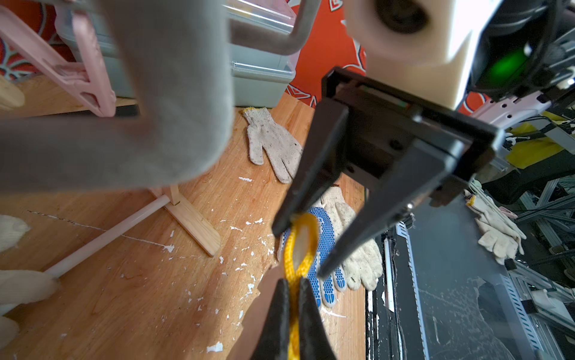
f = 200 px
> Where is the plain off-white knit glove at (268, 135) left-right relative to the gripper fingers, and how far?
Probably 5.6cm to the left.
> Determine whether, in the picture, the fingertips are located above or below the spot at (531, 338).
In the picture, the fingertips are above the spot at (531, 338).
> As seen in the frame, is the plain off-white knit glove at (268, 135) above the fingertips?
Yes.
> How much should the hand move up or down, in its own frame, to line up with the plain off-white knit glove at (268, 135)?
The TCP, moving up or down in the gripper's own frame to center on the plain off-white knit glove at (268, 135), needs to go 6.1cm down.
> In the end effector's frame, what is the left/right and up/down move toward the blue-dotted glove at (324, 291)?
5.8cm to the right and 23.8cm down in the gripper's own frame.
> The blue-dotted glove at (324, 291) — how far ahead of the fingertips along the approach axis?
16.2cm ahead.
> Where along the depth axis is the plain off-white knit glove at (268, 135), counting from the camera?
The plain off-white knit glove at (268, 135) sits about 50.9cm away.
